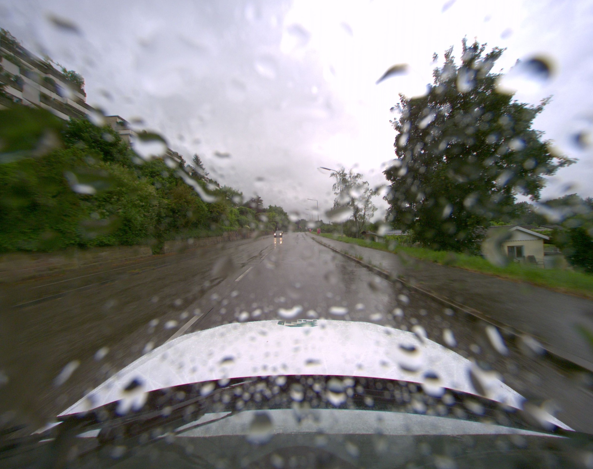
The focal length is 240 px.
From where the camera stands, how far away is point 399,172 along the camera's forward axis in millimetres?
16863

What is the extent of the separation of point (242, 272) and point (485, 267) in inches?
298

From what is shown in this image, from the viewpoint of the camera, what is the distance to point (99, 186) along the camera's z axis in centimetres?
1221

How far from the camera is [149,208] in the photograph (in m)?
14.3

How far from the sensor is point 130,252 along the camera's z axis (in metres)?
13.4

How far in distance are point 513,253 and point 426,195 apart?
916 centimetres

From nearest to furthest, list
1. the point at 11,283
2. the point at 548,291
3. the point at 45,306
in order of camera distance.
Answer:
the point at 548,291, the point at 45,306, the point at 11,283

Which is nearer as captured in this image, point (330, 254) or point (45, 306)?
point (45, 306)

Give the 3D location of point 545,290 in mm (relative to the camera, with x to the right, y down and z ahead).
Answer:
(5035, 1123, 4963)

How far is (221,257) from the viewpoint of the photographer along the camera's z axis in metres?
14.5

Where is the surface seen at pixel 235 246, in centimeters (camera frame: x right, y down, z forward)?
(-633, 118, 2502)

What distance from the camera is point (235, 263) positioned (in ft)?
37.0

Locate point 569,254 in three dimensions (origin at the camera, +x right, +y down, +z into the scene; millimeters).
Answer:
(13591, 988, 12184)

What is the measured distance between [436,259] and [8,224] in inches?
592

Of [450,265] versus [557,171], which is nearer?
[450,265]

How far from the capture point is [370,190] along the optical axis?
51.0 metres

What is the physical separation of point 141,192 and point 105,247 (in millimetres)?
3606

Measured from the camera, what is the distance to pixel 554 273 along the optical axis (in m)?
5.34

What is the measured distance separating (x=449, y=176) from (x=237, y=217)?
1576 inches

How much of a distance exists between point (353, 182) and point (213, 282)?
46.5 meters

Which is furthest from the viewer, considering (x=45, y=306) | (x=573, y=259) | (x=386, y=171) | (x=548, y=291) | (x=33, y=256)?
(x=386, y=171)

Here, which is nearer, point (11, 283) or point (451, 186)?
point (11, 283)

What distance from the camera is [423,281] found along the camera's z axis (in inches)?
249
